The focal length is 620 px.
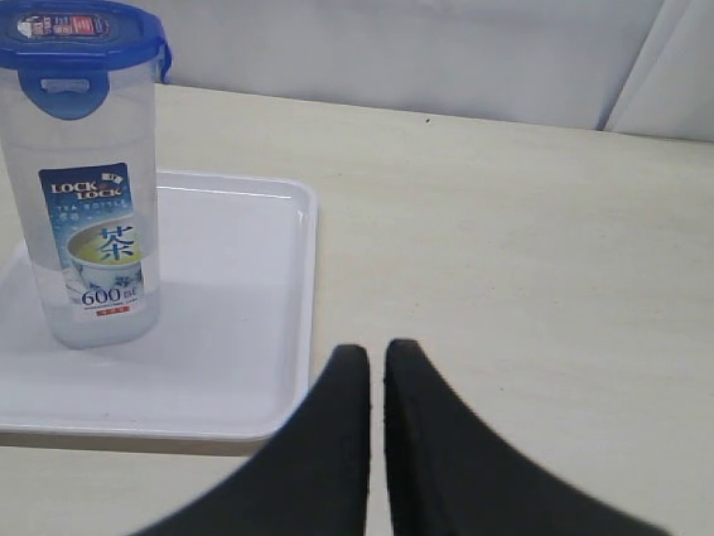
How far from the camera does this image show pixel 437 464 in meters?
0.074

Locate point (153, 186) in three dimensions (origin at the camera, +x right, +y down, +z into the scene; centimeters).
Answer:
(-10.7, -4.3, 32.6)

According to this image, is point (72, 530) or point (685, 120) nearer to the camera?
point (72, 530)

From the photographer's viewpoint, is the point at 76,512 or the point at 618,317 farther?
the point at 618,317

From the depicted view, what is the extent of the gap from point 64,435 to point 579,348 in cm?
32.0

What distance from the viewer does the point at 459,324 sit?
0.431 m

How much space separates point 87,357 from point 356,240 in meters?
0.215

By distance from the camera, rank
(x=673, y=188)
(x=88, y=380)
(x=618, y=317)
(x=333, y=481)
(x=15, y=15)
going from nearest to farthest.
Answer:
1. (x=333, y=481)
2. (x=15, y=15)
3. (x=88, y=380)
4. (x=618, y=317)
5. (x=673, y=188)

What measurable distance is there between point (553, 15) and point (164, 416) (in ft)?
1.845

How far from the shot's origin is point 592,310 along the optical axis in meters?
0.465

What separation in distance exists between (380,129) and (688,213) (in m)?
0.316

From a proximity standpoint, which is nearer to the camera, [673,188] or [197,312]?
[197,312]

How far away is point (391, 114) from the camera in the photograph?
0.704 m

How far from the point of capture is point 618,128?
0.733m

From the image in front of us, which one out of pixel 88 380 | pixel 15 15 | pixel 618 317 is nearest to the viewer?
pixel 15 15

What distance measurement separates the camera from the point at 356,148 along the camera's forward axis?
0.625 m

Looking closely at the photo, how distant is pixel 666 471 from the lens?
14.12 inches

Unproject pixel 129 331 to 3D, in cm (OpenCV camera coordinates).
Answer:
(-13.7, 3.8, 37.6)

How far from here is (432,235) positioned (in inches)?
20.30

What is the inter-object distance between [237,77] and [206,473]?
503mm

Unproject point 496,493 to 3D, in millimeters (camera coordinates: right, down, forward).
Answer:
(14, 23, 66)

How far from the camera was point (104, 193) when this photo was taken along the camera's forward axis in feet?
1.010
